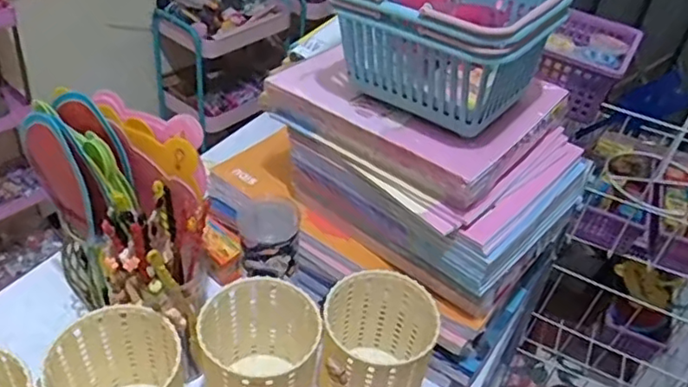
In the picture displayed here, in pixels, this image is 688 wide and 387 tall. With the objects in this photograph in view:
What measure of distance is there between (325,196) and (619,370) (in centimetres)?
86.7

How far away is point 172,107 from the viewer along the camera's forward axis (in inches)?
79.01

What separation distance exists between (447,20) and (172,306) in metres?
0.270

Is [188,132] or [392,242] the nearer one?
[188,132]

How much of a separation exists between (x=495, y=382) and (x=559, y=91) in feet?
2.302

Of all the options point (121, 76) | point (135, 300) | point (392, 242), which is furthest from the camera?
point (121, 76)

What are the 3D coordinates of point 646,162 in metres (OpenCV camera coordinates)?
(0.529, -0.055, 1.035)

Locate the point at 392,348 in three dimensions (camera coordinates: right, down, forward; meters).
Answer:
(0.042, 0.133, 0.523)

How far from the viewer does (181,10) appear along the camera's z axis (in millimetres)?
1781

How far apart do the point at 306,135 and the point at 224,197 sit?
0.123m

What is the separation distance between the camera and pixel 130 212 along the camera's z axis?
0.398 metres

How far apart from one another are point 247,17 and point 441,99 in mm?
1570

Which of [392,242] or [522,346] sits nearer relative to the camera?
[392,242]

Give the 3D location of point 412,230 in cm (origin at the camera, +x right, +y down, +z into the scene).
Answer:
(5.4, 2.9, 47.4)

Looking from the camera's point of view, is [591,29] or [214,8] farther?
[214,8]

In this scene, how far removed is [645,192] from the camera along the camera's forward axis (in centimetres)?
96.6

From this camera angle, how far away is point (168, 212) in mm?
432

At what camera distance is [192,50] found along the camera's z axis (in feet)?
5.846

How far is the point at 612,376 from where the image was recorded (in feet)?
3.680

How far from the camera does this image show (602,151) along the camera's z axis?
1062mm

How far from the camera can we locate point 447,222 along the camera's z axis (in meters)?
0.442

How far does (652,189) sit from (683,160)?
13.1 centimetres

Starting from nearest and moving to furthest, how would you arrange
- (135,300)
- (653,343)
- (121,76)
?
(135,300)
(653,343)
(121,76)
